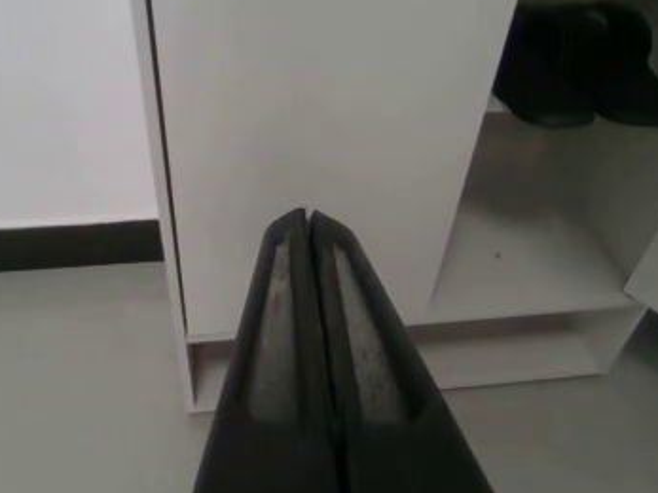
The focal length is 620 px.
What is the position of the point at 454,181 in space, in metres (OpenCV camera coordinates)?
(0.098, -0.052, 0.508)

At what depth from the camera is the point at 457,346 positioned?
29.35 inches

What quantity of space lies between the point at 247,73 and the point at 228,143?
53mm

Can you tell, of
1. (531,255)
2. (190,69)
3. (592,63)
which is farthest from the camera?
(531,255)

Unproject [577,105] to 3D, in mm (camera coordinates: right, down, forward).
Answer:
(201, -115, 535)

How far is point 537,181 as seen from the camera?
2.633ft

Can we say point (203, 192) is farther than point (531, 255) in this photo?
No

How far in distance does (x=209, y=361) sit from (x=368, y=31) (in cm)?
42.3

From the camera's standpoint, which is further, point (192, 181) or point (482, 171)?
point (482, 171)

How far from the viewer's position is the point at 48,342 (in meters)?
0.712

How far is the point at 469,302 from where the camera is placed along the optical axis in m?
0.655

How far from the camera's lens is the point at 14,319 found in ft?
2.386

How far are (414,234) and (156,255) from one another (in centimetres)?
41.0

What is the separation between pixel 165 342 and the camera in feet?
2.397

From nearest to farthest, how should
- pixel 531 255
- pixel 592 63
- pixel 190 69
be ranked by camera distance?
1. pixel 190 69
2. pixel 592 63
3. pixel 531 255

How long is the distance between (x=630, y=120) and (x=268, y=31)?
0.320 m

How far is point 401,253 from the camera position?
548 mm

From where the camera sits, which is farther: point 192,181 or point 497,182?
point 497,182

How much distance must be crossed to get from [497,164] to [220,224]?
0.454m

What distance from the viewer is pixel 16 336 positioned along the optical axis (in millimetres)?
713

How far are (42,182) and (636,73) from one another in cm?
63.2

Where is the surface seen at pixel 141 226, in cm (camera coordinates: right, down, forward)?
(-24.3, -2.6, 78.6)

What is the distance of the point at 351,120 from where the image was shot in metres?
0.445
